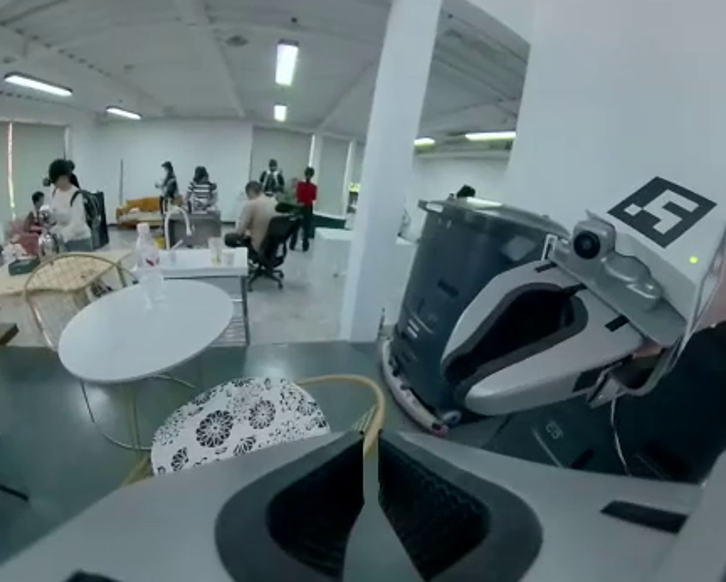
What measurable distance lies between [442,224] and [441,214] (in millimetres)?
42

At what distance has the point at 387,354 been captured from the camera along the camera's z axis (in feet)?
4.823

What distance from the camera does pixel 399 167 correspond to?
129.3 cm

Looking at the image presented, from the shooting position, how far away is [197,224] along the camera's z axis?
332.2cm

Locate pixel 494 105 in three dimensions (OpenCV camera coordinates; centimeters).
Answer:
(168.7, -246.2, 267.1)

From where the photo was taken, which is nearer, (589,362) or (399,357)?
(589,362)

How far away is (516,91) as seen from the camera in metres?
2.197

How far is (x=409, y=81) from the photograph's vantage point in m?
1.103

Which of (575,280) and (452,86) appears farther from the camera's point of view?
(452,86)

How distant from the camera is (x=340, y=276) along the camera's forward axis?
359.3cm

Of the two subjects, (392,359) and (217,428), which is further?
(392,359)

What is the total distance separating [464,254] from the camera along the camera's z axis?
2.946 ft

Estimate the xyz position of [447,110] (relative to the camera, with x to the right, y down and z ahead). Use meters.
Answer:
(1.245, -2.752, 3.274)

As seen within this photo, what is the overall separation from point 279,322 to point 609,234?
246.3cm

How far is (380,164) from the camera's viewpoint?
1258 mm

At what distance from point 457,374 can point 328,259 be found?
342.3 centimetres

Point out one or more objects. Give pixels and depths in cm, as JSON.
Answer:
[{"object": "round table", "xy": [152, 330], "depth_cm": 54.0}]

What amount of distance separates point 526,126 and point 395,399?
5.897 feet
